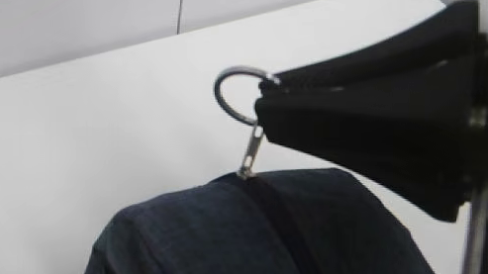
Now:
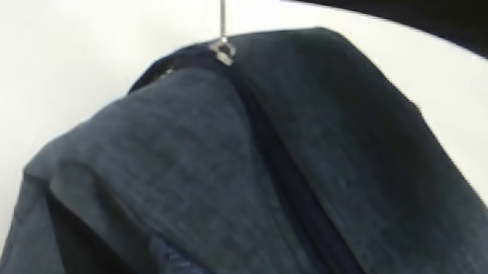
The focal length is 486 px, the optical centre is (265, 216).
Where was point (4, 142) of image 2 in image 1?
[48, 225]
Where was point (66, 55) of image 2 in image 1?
[115, 157]
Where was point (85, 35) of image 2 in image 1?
[134, 141]
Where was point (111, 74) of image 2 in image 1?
[151, 177]
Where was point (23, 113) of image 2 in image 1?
[69, 201]
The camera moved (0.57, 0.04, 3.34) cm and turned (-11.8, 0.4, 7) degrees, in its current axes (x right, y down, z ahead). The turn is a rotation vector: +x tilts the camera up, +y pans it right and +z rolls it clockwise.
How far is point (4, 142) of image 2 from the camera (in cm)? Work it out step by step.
In image 1: (48, 225)
Lens distortion: small
Corrected for the turn = (48, 225) rotated by (11.8, -0.4, -7) degrees = (38, 151)
Parallax in x = 38 - 4 = 34 px
Pixels from centre = 38 - 265 = -227 px
Depth = (focal length * move right - pixels from centre * move ahead) / parallax = (486 * 0.57 - (-227) * 3.34) / 34 = (277.02 - (-758.18)) / 34 = 1035.2 / 34 = 30.4 cm
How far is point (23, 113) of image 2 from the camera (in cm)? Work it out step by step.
In image 1: (69, 201)
Lens distortion: small
Corrected for the turn = (69, 201) rotated by (11.8, -0.4, -7) degrees = (54, 124)
Parallax in x = 54 - 23 = 31 px
Pixels from centre = 54 - 265 = -211 px
Depth = (focal length * move right - pixels from centre * move ahead) / parallax = (486 * 0.57 - (-211) * 3.34) / 31 = (277.02 - (-704.74)) / 31 = 981.76 / 31 = 31.7 cm
